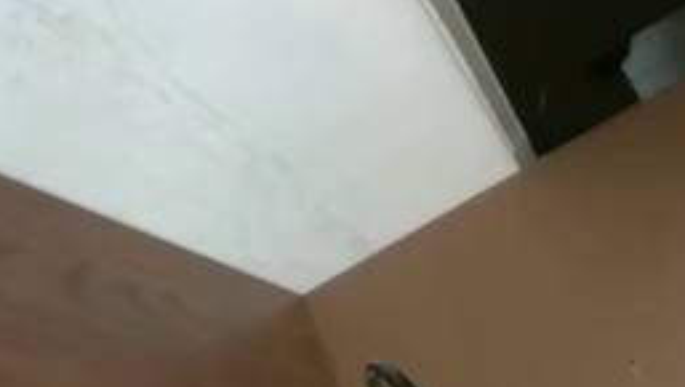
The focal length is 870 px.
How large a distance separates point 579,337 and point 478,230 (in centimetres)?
19.6

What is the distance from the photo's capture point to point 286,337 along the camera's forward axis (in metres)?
1.112

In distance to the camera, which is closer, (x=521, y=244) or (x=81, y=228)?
(x=81, y=228)

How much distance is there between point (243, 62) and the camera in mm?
723

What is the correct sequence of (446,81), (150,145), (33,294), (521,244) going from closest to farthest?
(33,294) < (150,145) < (446,81) < (521,244)

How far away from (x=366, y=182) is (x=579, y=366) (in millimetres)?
349

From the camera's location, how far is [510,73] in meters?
1.017

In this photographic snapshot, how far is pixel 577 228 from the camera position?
1.095 metres

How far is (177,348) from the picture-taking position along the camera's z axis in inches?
32.77

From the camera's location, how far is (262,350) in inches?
40.13

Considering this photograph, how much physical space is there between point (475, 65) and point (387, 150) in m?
0.135

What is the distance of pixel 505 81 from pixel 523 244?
0.738ft

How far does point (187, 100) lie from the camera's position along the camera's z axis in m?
0.736

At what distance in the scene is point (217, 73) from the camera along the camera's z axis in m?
0.718

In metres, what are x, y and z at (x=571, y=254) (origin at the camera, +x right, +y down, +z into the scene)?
(0.293, 0.079, 1.088)

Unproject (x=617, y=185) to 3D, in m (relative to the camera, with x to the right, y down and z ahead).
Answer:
(0.350, -0.010, 1.087)

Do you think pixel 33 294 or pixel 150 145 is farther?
pixel 150 145

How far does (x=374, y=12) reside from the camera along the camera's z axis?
0.738 meters

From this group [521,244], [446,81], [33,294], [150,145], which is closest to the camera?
[33,294]

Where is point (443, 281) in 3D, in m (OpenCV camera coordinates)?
(0.137, 0.119, 1.152)

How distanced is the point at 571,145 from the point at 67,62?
2.290 feet

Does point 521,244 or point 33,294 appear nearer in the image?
point 33,294

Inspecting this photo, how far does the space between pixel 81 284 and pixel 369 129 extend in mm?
331
